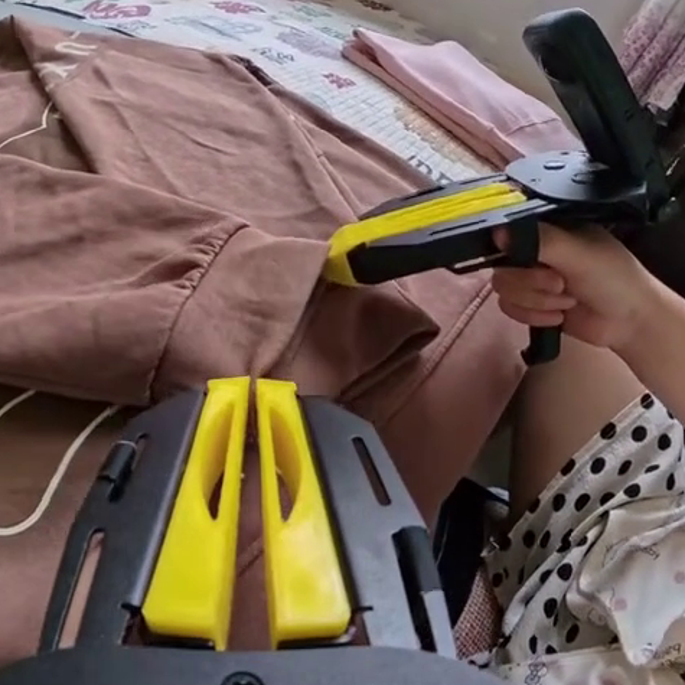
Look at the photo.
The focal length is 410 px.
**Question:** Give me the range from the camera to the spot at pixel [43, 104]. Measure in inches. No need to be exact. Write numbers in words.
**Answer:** Thirteen inches.

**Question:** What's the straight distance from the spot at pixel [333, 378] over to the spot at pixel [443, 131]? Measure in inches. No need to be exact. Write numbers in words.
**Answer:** Twenty-one inches.

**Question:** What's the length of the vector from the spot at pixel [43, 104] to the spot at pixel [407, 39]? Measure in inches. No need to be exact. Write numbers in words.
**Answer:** Forty-four inches.

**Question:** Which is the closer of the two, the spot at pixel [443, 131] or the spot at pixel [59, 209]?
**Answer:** The spot at pixel [59, 209].

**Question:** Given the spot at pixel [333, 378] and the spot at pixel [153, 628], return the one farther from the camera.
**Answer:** The spot at pixel [333, 378].

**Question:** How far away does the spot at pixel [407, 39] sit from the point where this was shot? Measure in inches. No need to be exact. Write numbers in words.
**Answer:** Forty-two inches.

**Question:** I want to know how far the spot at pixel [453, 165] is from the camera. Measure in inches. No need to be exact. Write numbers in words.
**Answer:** Twenty-one inches.

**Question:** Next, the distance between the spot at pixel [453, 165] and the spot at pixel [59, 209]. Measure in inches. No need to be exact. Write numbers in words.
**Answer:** Nineteen inches.

